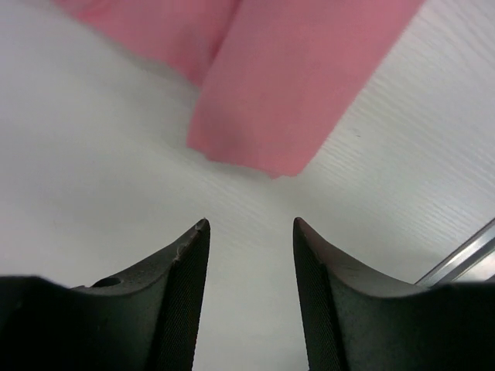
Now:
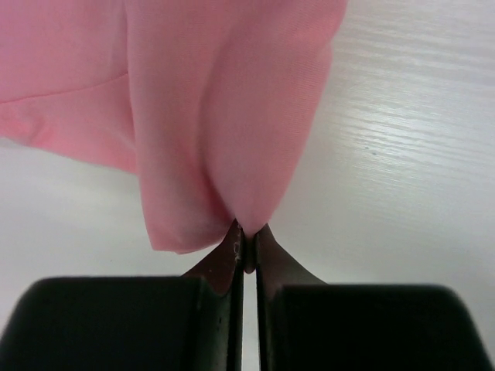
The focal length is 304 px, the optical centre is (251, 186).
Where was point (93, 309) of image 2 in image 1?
on the gripper
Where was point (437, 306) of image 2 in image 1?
on the gripper
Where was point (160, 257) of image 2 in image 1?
[154, 169]
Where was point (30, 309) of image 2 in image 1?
on the gripper
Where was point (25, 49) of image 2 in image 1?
out of view
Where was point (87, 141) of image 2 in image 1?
[138, 36]
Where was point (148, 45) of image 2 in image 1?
out of view
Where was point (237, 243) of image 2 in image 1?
on the gripper
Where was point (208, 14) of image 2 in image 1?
out of view
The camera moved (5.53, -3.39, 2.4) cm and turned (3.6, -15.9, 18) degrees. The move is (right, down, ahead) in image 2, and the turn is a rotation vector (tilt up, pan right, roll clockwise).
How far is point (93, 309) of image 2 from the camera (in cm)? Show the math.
In image 1: it moves with the camera, so can't triangulate
Estimated depth ≈ 3.2 cm
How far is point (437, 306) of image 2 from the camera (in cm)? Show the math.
In image 1: it moves with the camera, so can't triangulate
Estimated depth ≈ 3.2 cm
